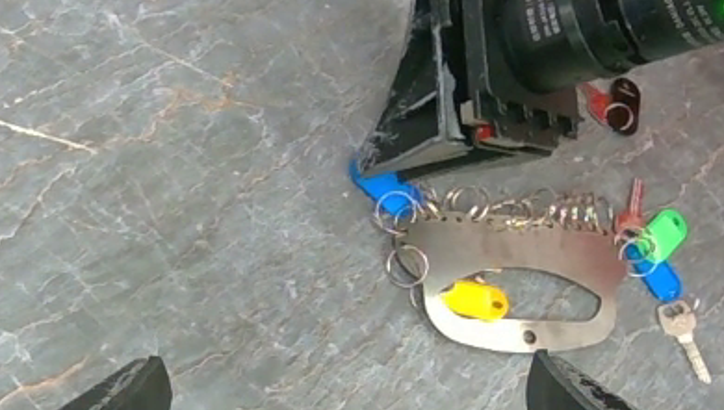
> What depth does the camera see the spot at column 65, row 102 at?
0.442 meters
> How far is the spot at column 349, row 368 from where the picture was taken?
0.416 meters
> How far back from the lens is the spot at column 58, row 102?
0.441 meters
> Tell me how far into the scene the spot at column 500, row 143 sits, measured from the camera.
0.370 meters
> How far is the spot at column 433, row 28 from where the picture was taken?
0.386 meters
